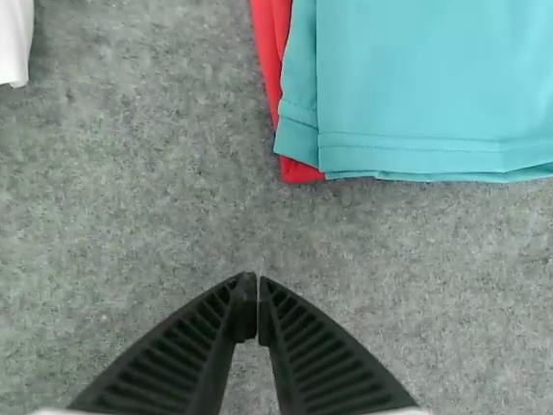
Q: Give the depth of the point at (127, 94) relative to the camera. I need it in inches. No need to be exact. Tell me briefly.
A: The camera is separated from the point at (127, 94) by 9 inches.
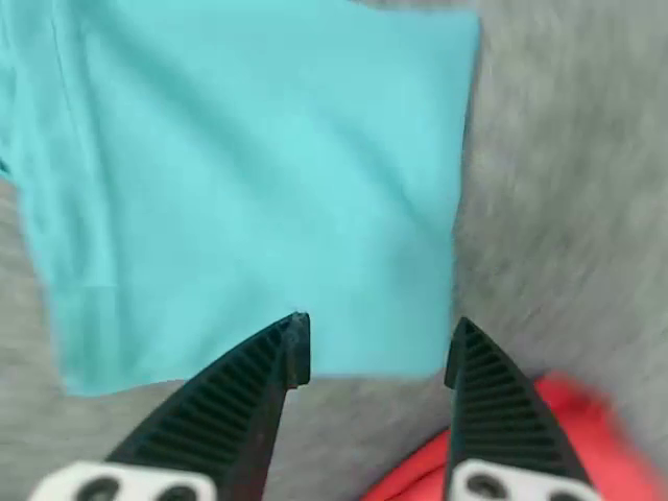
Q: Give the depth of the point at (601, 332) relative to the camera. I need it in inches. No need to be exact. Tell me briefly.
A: The camera is separated from the point at (601, 332) by 10 inches.
